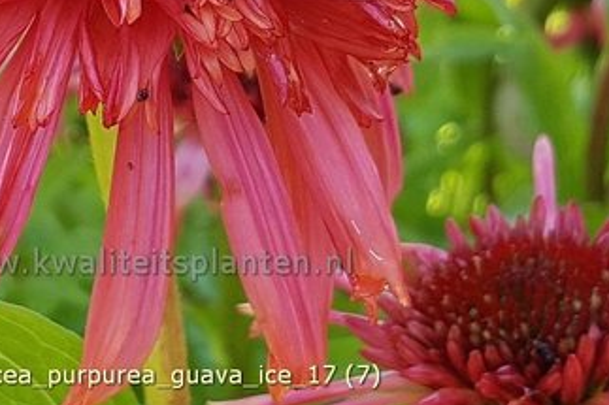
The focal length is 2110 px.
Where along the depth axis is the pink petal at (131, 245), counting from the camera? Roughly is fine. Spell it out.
Two hundred thirty-eight millimetres

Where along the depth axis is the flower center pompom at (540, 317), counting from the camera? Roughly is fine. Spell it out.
Two hundred sixty-six millimetres

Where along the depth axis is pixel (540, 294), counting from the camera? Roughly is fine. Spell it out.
Two hundred sixty-seven millimetres

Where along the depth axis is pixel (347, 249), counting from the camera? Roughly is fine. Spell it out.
Two hundred thirty-seven millimetres

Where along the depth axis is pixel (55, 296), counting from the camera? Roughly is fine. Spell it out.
Three hundred ten millimetres

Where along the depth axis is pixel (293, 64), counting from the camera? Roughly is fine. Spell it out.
Two hundred thirty-six millimetres

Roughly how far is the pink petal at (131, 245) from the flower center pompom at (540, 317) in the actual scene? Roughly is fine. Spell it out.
Fifty-nine millimetres

